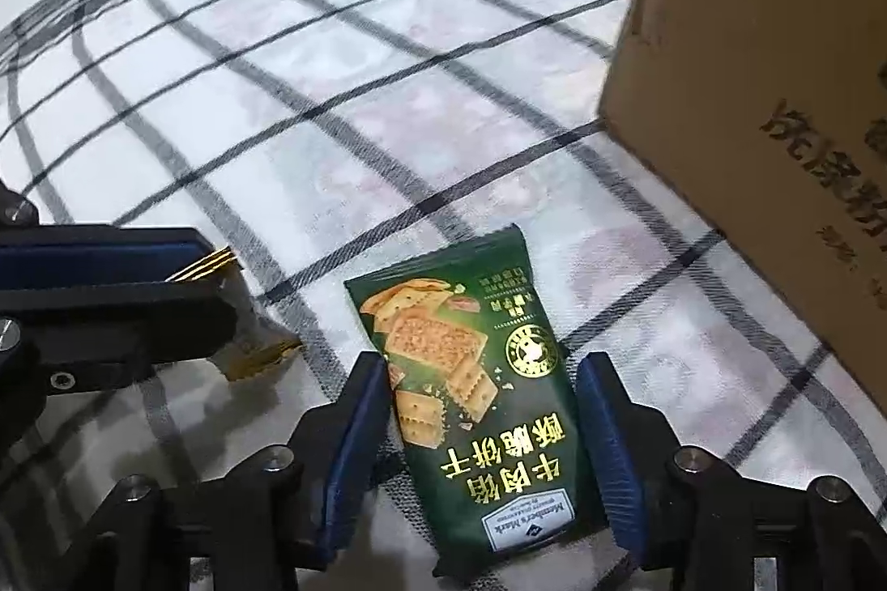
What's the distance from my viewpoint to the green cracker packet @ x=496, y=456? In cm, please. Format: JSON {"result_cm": 10.8}
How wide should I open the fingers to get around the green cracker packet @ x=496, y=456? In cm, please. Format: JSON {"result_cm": 4.3}
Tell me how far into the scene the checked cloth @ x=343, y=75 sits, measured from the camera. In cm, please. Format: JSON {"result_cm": 18.6}
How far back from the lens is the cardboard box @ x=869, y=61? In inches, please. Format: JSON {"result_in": 3.1}
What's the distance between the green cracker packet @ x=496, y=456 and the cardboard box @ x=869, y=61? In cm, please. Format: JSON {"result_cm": 12.3}
